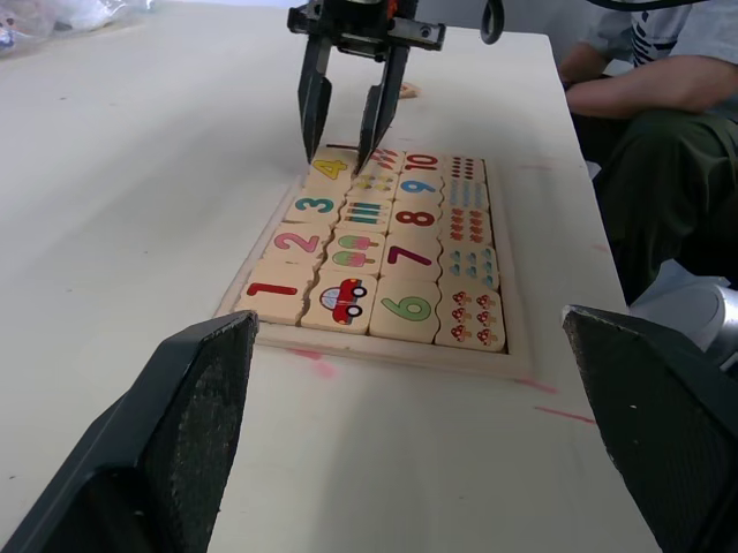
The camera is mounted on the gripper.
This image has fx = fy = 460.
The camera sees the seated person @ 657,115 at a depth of 0.783m.
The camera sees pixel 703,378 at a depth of 0.065m.
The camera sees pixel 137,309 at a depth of 0.192m.
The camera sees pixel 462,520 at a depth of 0.133m.
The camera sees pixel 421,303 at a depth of 0.201m.
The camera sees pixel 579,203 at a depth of 0.289m.
